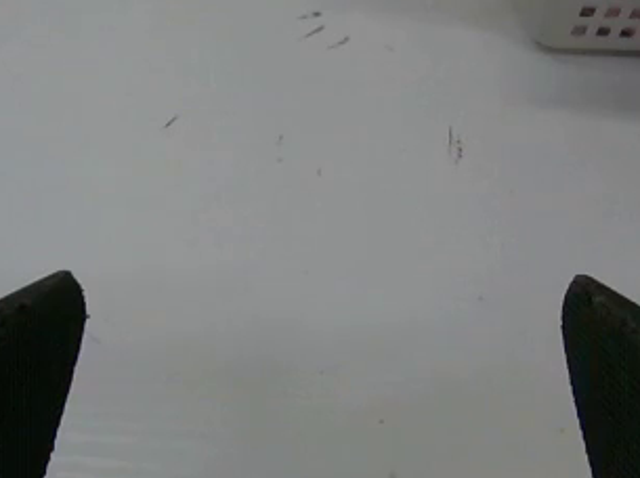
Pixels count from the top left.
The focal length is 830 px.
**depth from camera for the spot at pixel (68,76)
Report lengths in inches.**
14.0

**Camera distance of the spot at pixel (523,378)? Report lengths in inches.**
11.0

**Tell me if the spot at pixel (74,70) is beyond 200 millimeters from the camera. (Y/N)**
Y

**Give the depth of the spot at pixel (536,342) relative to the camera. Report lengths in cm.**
28.6

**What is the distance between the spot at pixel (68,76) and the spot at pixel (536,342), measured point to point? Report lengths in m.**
0.223

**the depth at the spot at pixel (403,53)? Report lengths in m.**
0.361

